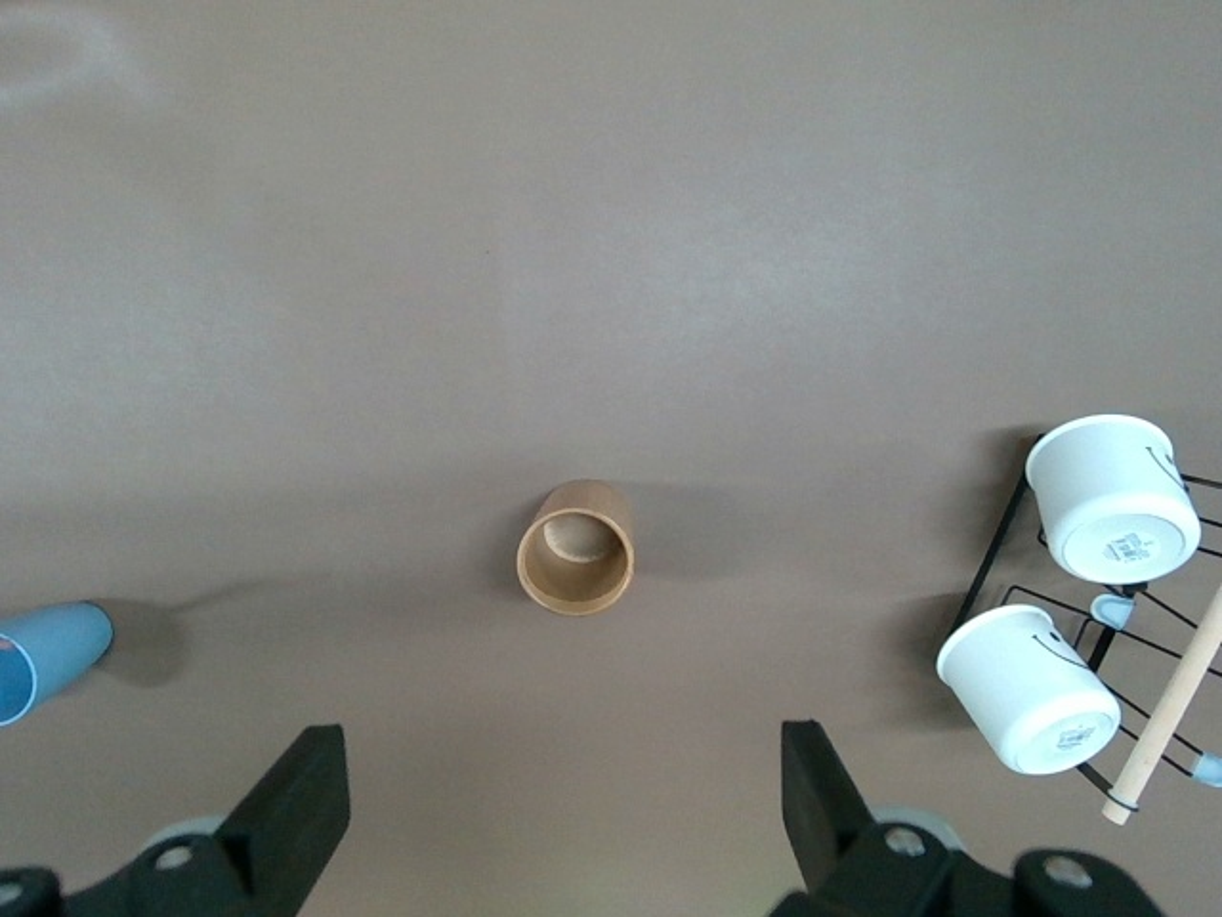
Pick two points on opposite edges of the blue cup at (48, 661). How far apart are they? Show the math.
Real size: about 6.8 cm
Edges: (17, 617), (65, 686)
Apparent size = sqrt((65 - 17)^2 + (686 - 617)^2) = 84 px
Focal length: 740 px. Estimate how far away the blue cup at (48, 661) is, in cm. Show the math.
Distance from the camera = focal length * real size / apparent size = 740 * 6.8 / 84 = 59.9 cm
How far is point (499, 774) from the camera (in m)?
0.685
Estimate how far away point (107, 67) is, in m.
0.599
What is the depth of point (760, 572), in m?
0.650
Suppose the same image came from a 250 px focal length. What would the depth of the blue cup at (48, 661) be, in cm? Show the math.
Distance from the camera = focal length * real size / apparent size = 250 * 6.8 / 84 = 20.2 cm
